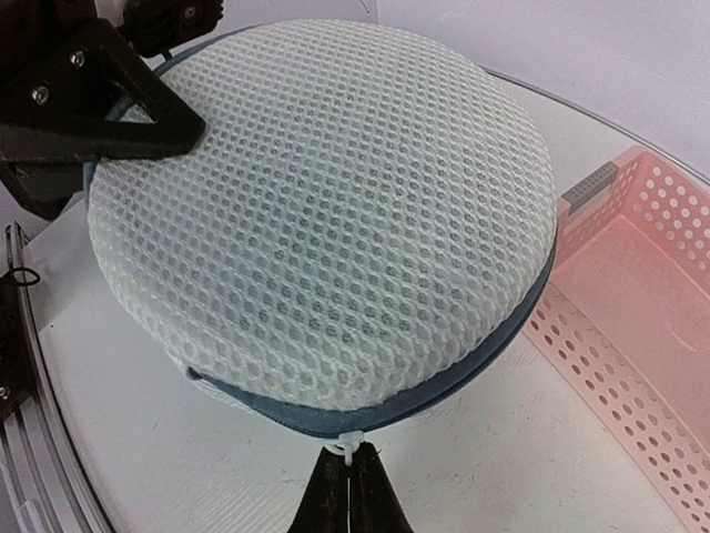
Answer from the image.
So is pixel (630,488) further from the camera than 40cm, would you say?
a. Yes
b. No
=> b
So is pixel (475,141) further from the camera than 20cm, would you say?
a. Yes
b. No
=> b
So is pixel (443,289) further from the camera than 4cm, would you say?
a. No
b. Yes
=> b
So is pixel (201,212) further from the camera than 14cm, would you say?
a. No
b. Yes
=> a
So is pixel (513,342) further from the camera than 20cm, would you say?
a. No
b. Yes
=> b
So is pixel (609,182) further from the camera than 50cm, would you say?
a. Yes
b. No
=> b
